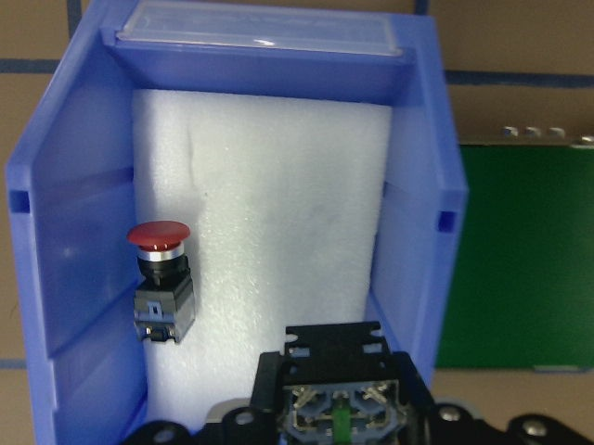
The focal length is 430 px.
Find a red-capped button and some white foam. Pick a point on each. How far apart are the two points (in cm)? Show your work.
Red-capped button: pixel (155, 235), depth ≈ 26.5 cm
White foam: pixel (273, 180), depth ≈ 28.3 cm
Difference in the image plane ≈ 8.0 cm
Depth difference = 28.3 - 26.5 = 1.8 cm
Distance = √(difference in the image plane² + depth difference²) = √(8.0² + 1.8²) = 8.2 cm
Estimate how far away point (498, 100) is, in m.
0.318
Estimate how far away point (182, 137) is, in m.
0.279
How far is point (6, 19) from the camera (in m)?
0.300
